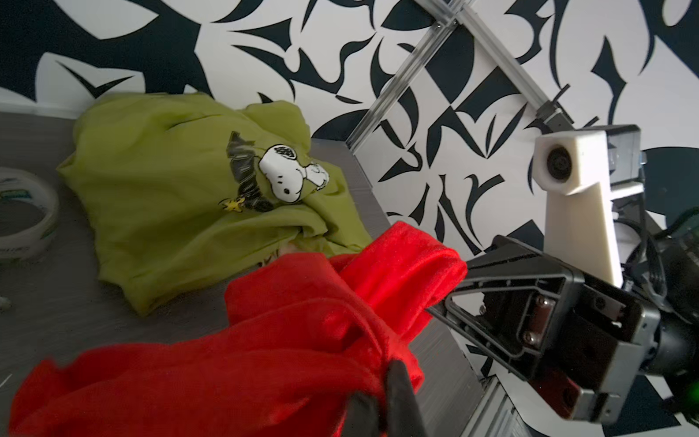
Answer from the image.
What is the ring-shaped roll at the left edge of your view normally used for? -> It looks like a roll of tape, which is normally used for sticking or sealing things together.
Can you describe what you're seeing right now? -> A red cloth is held up by gripper jaws in front of a crumpled olive-green garment with a Snoopy print on a grey surface, with a robot gripper on the right and black-and-white patterned walls behind.
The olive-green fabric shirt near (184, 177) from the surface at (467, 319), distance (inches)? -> roughly 16.3in
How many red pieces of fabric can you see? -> Just one.
